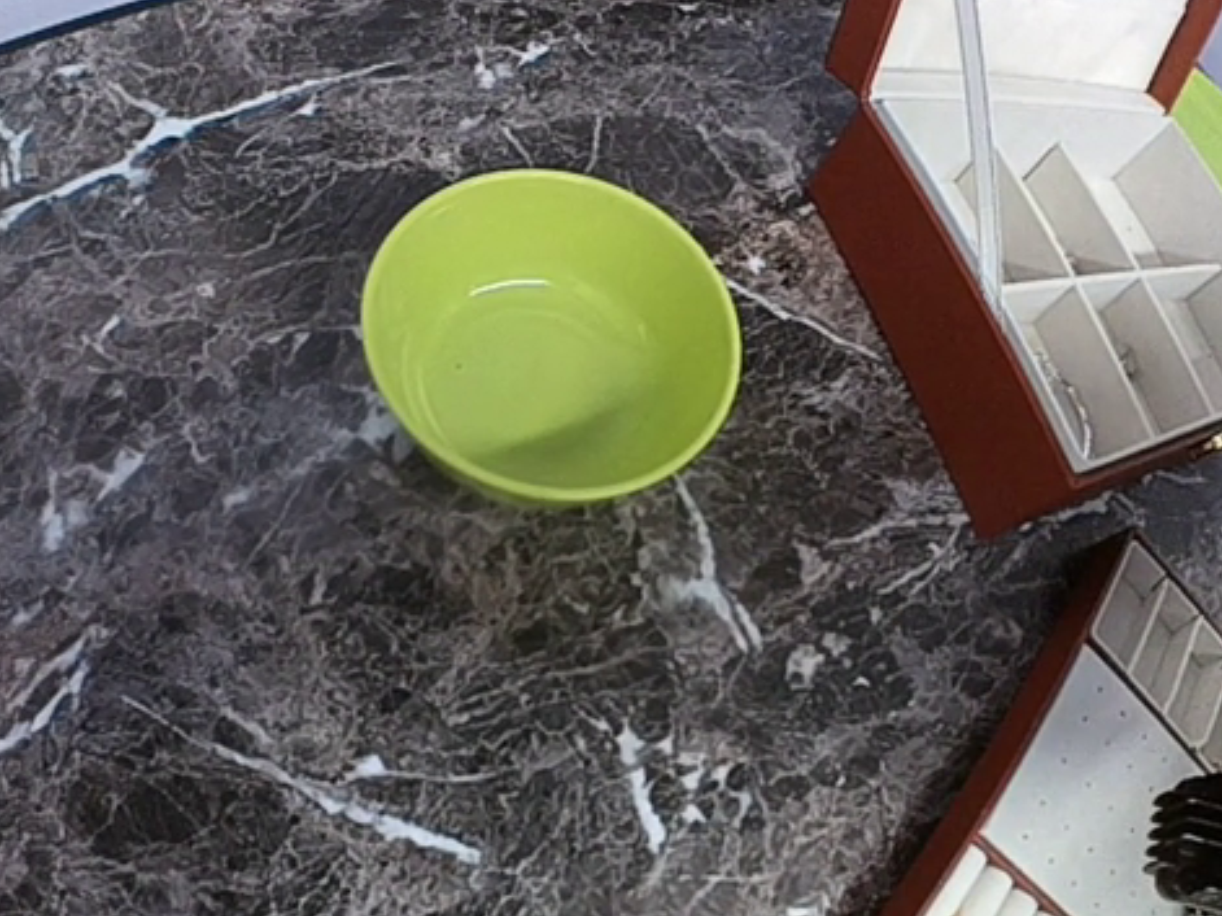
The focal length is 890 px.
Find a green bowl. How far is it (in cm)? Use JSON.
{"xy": [551, 336], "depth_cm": 29.5}
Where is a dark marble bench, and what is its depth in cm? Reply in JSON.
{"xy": [131, 678], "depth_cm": 23.6}
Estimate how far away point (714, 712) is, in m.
0.279
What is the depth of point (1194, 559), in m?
0.362
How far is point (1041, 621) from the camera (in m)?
0.325
